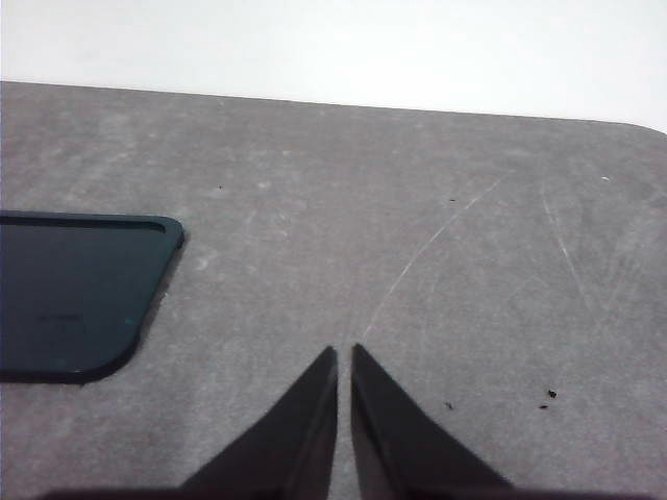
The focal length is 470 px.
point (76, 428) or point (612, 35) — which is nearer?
point (76, 428)

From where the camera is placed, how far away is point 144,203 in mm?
411

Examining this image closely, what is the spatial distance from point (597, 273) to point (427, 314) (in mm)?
158

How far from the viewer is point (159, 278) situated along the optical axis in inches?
12.49

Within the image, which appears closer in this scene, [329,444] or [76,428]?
[329,444]

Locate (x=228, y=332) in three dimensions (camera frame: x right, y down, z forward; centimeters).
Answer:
(-6.9, 5.2, 28.9)

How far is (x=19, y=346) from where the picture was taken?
0.26m

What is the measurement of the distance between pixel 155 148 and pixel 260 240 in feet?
0.70

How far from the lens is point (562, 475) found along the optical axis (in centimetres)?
22.7

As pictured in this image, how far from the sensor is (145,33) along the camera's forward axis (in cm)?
63.9

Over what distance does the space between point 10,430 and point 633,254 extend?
0.45m

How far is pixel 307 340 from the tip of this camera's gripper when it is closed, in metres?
0.17

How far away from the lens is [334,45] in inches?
25.63

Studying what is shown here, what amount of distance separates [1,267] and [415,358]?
28.1 cm

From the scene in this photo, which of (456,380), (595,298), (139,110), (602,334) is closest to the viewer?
(456,380)

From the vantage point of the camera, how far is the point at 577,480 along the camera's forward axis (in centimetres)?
22.5

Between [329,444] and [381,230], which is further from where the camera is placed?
[381,230]

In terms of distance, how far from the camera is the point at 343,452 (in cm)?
22.8

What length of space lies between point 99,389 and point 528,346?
0.824 feet

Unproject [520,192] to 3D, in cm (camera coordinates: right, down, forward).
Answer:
(18.6, -5.9, 49.2)

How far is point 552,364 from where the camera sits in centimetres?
28.9

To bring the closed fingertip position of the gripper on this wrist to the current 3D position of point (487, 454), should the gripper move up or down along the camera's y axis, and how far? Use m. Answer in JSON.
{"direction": "down", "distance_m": 0.072}

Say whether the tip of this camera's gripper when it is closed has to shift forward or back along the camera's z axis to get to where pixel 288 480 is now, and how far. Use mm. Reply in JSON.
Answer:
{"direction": "back", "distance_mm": 55}

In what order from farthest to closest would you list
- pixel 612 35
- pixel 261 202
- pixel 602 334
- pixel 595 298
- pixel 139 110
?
pixel 612 35, pixel 139 110, pixel 261 202, pixel 595 298, pixel 602 334

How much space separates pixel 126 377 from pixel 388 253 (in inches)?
8.13

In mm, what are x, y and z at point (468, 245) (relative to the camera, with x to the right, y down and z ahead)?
(106, -3, 395)

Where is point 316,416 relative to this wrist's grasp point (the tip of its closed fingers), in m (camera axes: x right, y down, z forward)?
(-0.006, 0.001, -0.037)
